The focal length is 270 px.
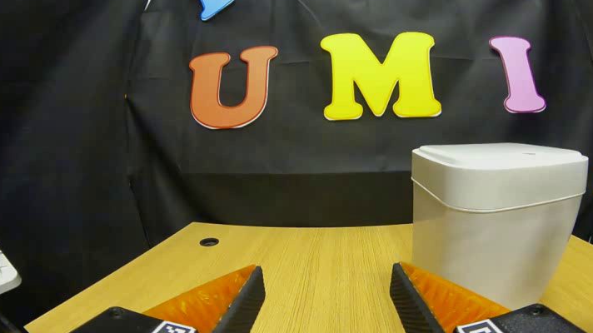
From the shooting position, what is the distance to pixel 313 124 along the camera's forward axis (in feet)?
2.240

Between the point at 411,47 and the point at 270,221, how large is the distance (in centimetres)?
67.9

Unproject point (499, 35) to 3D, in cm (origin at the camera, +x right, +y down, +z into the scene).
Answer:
(59.4, -45.0, 53.5)

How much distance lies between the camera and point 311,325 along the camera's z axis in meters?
0.314

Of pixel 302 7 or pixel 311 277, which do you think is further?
pixel 302 7

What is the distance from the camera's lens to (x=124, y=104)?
72.9cm

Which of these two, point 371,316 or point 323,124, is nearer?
point 371,316

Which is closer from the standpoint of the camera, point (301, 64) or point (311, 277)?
point (311, 277)

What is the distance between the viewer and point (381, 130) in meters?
0.650

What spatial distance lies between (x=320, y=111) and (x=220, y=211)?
432 millimetres

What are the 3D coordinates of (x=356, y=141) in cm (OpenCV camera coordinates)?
(15.4, -7.4, 66.5)

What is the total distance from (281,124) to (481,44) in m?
0.646

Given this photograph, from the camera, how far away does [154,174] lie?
2.544 ft

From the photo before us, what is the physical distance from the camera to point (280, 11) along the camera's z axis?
67.3 cm

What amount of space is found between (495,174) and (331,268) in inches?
14.81

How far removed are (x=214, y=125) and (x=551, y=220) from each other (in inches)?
30.62

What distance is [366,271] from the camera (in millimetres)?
452

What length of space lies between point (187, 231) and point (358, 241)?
47.2 cm

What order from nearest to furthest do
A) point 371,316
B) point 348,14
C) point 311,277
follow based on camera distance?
1. point 371,316
2. point 311,277
3. point 348,14

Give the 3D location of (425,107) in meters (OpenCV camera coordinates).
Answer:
(0.332, -0.173, 0.620)

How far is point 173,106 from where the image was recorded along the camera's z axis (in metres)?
0.747

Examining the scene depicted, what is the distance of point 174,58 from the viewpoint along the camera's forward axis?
2.387 ft

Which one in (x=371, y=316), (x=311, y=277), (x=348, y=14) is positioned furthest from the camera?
(x=348, y=14)
